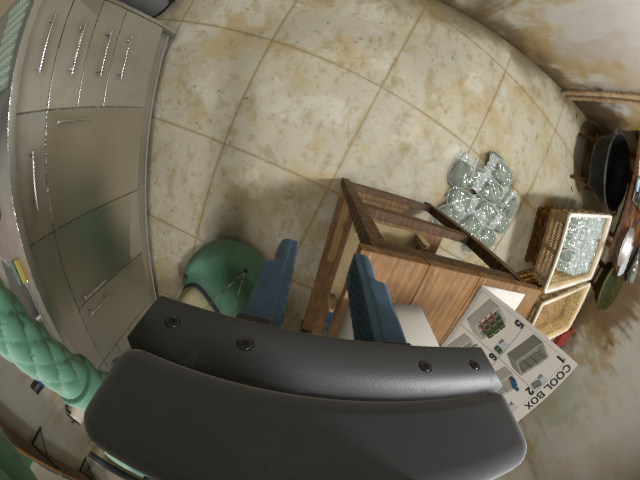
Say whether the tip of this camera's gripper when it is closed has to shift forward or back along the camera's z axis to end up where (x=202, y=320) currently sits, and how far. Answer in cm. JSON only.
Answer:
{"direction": "back", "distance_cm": 9.5}

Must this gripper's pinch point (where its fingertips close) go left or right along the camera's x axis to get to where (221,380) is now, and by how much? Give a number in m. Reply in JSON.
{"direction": "left", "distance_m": 0.023}

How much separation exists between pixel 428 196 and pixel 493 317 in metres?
0.91

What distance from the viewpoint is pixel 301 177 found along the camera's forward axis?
117.3 cm

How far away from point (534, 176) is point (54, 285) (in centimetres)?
259.3

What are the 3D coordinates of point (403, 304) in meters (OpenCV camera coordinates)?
(0.173, 0.134, 0.468)

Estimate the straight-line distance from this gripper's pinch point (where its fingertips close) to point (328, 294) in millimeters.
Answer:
762

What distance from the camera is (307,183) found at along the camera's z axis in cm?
118.6

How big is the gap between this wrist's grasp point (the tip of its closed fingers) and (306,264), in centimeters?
123.5

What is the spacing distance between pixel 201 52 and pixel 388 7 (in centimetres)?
98.4

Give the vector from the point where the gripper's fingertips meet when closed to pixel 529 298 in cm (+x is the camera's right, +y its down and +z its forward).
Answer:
(58.1, 15.0, 32.8)

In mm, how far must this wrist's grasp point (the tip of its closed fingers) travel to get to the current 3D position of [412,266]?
333

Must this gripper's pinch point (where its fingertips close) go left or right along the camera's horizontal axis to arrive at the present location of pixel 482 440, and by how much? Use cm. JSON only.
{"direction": "right", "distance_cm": 3.8}

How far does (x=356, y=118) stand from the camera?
104.7 cm

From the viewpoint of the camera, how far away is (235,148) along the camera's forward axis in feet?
3.64

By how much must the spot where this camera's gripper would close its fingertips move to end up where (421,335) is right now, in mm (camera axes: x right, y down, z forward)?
(182, 160, 236)

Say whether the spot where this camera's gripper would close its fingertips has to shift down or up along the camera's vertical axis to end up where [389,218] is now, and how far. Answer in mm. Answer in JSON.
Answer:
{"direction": "up", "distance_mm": 83}

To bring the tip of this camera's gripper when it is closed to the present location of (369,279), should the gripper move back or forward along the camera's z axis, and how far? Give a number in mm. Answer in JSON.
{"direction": "back", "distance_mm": 30}

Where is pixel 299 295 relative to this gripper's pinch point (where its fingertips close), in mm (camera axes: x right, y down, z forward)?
(-129, 332, 1320)

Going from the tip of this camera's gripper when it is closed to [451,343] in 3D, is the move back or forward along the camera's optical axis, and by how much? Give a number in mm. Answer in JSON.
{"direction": "forward", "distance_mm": 351}
